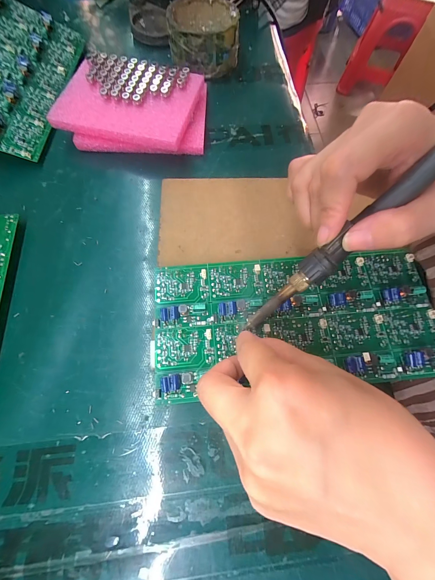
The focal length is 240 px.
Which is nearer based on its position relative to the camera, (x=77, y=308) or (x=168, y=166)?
(x=77, y=308)

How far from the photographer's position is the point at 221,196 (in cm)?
25.1

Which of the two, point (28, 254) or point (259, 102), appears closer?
point (28, 254)

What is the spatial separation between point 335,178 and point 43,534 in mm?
278

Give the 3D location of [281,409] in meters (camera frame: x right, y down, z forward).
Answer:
(0.025, 0.047, 0.094)

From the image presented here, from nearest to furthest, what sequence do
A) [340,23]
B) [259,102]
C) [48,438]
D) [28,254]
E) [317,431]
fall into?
[317,431], [48,438], [28,254], [259,102], [340,23]

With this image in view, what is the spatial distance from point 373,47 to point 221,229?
1.664 metres

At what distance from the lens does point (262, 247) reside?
23.1cm

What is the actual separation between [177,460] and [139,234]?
194mm

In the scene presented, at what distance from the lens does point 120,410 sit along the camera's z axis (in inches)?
7.17

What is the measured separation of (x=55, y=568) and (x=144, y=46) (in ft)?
1.723

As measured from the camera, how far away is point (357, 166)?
0.390 feet

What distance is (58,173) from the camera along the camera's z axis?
10.08 inches

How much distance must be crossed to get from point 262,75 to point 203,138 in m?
0.145

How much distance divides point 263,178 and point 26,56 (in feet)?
1.006

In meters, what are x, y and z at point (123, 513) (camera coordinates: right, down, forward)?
(-0.063, 0.150, 0.161)

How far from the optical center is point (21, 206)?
0.242 m

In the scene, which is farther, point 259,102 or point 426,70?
point 426,70

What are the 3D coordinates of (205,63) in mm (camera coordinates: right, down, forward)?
(-15, -278, 294)

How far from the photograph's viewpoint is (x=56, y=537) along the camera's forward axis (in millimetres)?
155

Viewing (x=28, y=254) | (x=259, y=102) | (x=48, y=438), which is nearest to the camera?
(x=48, y=438)

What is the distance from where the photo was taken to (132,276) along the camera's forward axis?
8.67 inches

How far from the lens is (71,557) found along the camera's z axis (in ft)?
0.495
